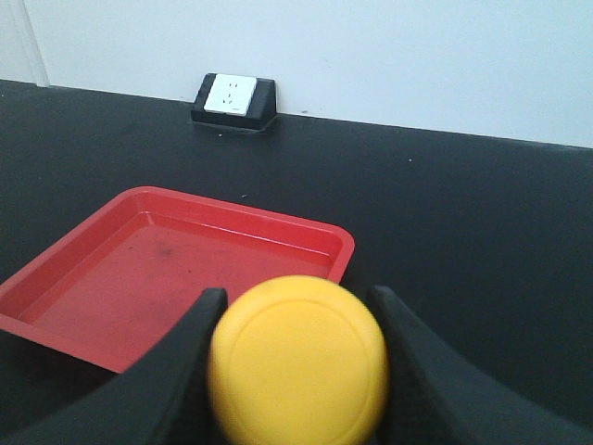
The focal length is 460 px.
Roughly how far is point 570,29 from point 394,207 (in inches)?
15.34

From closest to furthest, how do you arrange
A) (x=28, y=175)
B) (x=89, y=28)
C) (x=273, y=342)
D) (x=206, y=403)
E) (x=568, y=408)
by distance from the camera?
(x=206, y=403) → (x=273, y=342) → (x=568, y=408) → (x=28, y=175) → (x=89, y=28)

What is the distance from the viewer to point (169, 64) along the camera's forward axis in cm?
96.0

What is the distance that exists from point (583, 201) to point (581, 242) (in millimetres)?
102

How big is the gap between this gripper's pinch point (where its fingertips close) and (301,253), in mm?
446

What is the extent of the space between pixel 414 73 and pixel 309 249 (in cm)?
42.1

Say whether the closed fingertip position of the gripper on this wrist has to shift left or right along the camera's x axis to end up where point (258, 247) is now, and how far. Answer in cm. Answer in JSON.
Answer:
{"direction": "left", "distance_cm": 4.7}

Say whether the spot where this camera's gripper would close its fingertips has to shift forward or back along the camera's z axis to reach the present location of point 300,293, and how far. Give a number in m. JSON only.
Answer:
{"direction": "back", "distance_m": 0.021}

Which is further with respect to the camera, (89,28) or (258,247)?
(89,28)

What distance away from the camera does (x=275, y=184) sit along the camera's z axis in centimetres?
70.4

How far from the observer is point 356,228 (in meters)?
0.609

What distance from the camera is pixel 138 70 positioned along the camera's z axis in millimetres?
993

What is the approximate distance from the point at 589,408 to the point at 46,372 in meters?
0.485

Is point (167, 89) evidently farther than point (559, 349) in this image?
Yes

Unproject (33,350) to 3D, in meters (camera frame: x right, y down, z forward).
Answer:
(-0.255, 0.140, 0.452)

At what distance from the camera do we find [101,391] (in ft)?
0.250

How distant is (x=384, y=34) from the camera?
0.789 metres

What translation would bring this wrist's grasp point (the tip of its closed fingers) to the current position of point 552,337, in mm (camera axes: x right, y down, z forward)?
(254, 99, 337)

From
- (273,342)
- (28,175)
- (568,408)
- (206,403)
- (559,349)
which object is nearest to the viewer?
(206,403)

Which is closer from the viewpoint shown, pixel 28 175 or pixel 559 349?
pixel 559 349

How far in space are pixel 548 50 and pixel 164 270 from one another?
66.3 centimetres

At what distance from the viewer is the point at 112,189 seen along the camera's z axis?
0.703 m

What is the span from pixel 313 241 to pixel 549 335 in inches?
10.49

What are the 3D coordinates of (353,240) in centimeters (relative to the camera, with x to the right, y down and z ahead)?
(6.8, 3.9, 53.7)

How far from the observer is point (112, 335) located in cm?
46.3

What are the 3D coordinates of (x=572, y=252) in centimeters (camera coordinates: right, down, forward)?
(33.6, 5.5, 56.2)

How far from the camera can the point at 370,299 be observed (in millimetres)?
109
